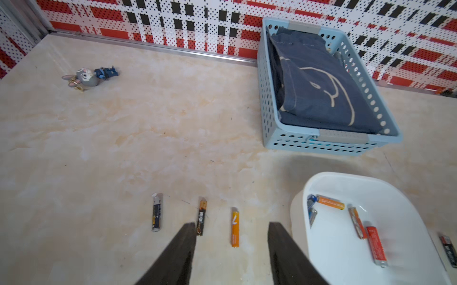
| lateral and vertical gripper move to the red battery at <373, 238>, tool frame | 0.217 m to the right, 0.146 m down |
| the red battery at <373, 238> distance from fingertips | 0.277 m |
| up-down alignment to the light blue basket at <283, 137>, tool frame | 0.026 m down |
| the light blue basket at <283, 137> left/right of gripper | right |
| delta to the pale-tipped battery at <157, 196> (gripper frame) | 0.110 m to the left, 0.092 m down, 0.119 m forward |
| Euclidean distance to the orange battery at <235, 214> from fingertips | 0.151 m |
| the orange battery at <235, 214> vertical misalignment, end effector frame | 0.110 m down |
